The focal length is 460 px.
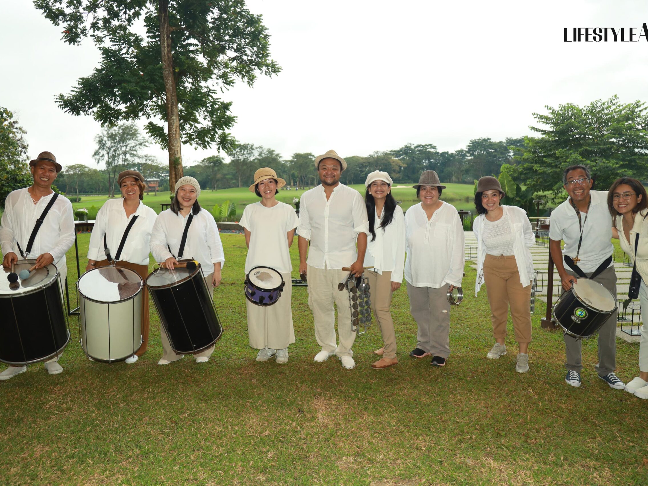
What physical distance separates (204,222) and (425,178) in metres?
2.15

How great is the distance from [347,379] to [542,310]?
375 centimetres

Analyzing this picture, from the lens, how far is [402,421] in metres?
3.35

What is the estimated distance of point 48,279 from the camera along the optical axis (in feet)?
12.5

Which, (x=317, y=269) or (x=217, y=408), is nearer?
(x=217, y=408)

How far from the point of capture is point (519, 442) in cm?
305

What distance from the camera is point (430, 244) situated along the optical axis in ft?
14.0

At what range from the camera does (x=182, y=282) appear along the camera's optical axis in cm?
376

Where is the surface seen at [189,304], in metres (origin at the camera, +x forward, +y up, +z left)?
(3.86, -0.52, 1.13)

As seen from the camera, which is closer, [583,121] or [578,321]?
[578,321]

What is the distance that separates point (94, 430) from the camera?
3.29 m

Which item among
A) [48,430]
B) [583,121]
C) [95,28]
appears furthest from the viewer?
[583,121]

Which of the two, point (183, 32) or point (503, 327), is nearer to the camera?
point (503, 327)

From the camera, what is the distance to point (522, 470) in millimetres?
2759

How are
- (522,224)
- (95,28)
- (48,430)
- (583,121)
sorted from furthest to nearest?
(583,121) → (95,28) → (522,224) → (48,430)

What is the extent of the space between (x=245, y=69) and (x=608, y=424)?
19.8 meters

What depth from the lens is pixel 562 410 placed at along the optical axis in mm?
3476

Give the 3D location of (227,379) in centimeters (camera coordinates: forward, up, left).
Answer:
(415, -123, 87)

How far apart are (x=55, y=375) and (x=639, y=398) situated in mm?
5036

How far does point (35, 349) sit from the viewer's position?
12.5ft

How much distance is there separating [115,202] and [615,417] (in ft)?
15.2

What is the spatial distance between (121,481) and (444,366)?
2869 mm

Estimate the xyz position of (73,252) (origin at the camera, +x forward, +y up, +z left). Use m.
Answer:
(12.17, -0.25, 6.58)
